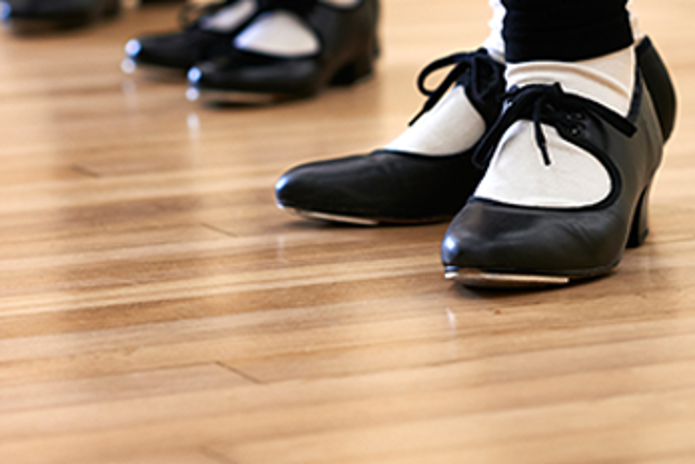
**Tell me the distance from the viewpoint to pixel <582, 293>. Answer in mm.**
1413

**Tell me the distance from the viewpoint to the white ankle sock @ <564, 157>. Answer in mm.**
1449

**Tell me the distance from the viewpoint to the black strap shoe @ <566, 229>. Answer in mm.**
1411

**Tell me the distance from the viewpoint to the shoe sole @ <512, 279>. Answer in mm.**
1399

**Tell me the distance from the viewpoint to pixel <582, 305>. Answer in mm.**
1392

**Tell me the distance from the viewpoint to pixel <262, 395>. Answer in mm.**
1278

